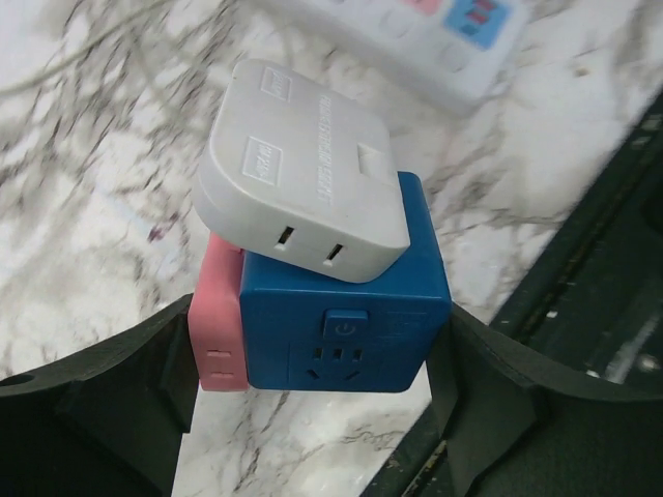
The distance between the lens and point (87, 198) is 25.8 cm.
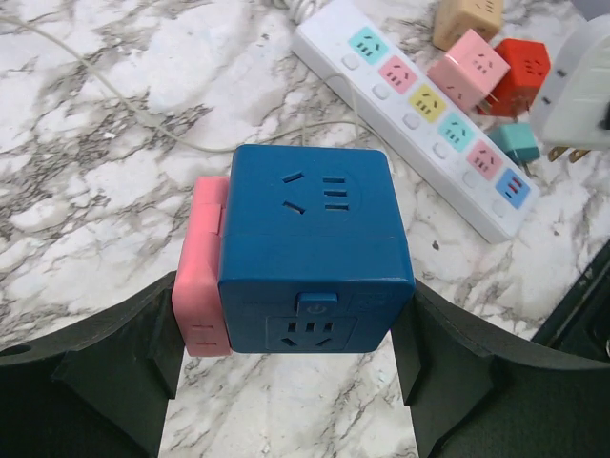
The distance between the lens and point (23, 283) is 27.4 cm.
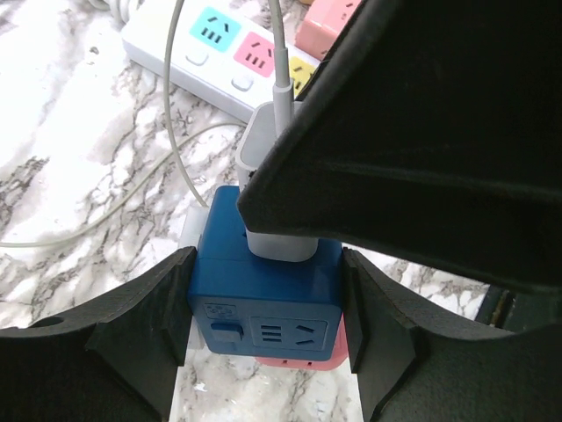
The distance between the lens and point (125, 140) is 28.3 cm.
